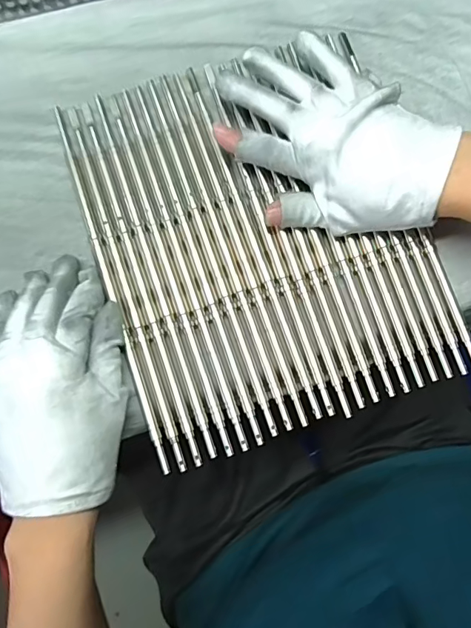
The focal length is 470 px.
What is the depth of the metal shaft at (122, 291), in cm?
30.8
